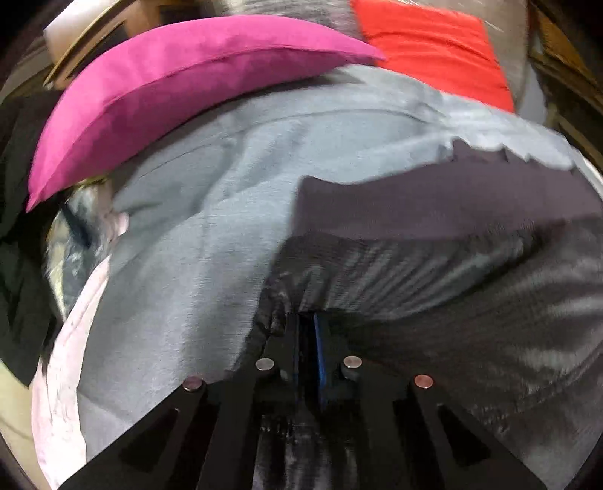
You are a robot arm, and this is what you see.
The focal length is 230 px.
### From the camera, how far is the spot at pixel column 152, row 152 (mm)? A rough figure will do.
234 mm

### Depth estimate for the spot at pixel column 358, row 111, please. Answer in mm. A rough figure will do.
227 mm

### camera to the magenta pillow located at column 158, row 98 distance pls
Answer in mm. A rough figure will do.
151 mm

